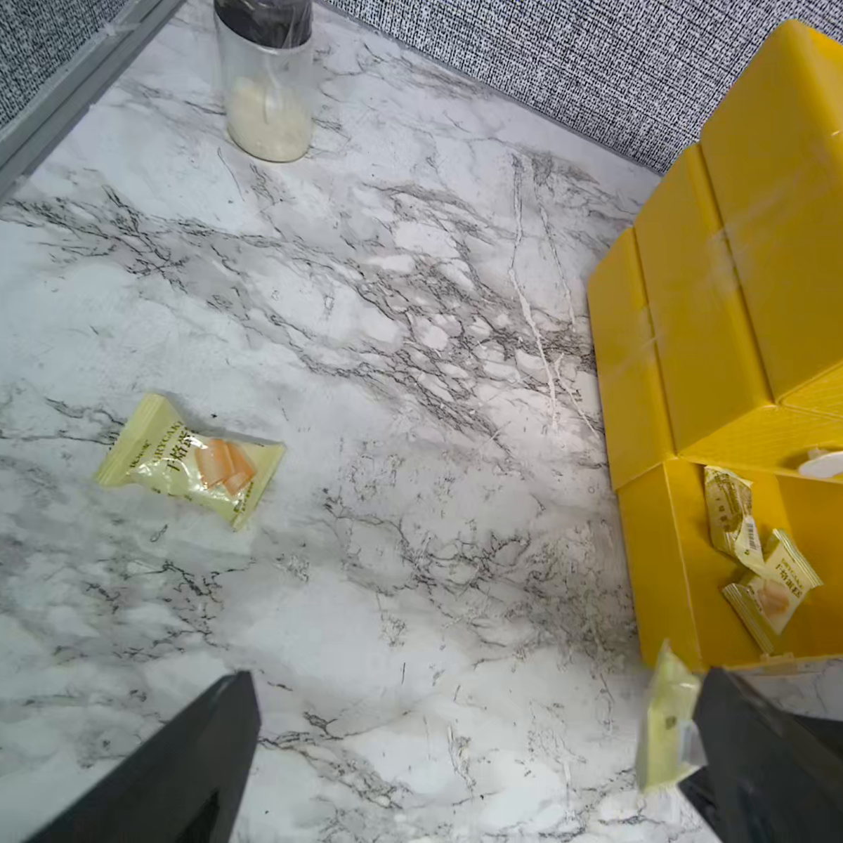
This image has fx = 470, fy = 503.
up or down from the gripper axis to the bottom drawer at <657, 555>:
down
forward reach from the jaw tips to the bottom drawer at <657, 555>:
19 cm
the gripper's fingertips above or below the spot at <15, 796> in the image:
above
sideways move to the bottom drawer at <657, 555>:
right 13 cm
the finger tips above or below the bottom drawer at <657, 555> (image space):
below
